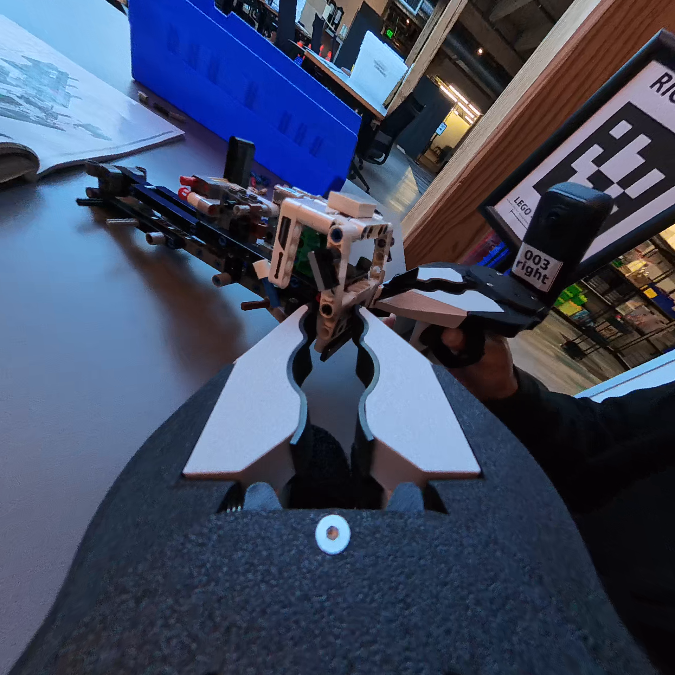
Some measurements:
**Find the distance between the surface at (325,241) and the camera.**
131 millimeters

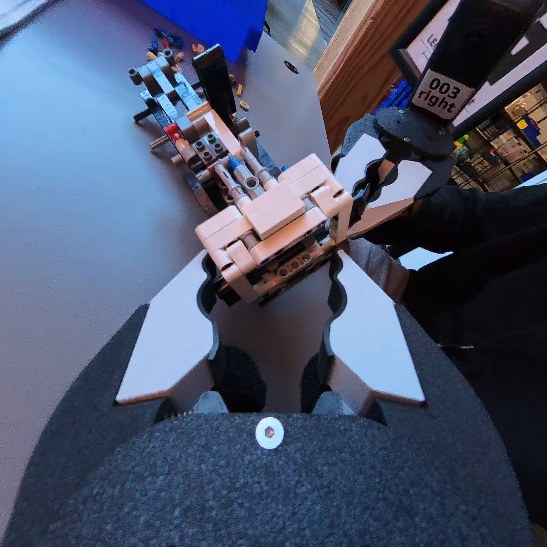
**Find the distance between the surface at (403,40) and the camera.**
472 millimeters

